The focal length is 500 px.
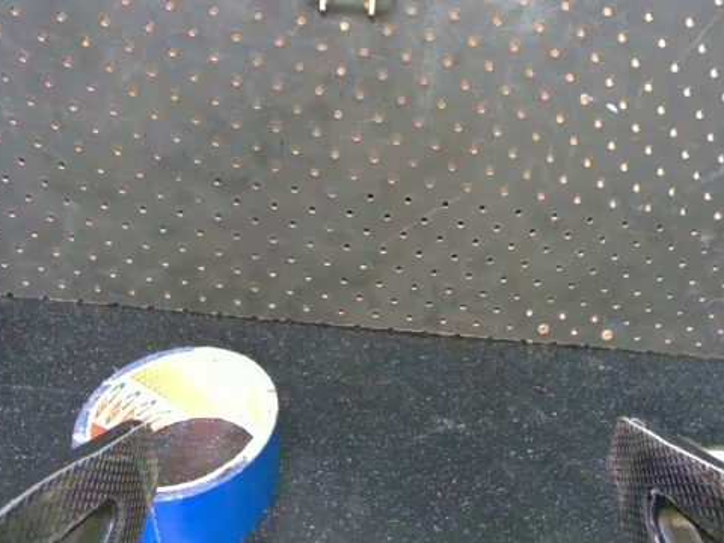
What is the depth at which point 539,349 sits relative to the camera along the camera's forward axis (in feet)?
1.238

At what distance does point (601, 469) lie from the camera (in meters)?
0.282

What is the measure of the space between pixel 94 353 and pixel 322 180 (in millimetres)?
192

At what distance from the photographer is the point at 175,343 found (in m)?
0.353

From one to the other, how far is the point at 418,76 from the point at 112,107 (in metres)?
0.195

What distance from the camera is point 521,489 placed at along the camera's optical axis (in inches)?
10.53

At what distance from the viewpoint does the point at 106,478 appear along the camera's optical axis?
81 mm

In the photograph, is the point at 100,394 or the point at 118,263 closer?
the point at 100,394

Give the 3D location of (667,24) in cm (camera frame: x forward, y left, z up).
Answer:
(28.5, -18.2, 14.7)

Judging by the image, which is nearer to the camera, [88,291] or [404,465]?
[404,465]

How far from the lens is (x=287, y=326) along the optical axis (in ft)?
1.243

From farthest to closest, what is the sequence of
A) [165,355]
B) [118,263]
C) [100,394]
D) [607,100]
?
1. [118,263]
2. [607,100]
3. [165,355]
4. [100,394]

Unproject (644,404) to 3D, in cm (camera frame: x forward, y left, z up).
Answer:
(33.1, -19.6, -9.3)

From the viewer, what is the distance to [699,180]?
0.322 m

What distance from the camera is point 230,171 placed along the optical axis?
335 mm

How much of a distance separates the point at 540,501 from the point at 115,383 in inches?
9.04

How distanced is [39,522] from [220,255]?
30.5 cm
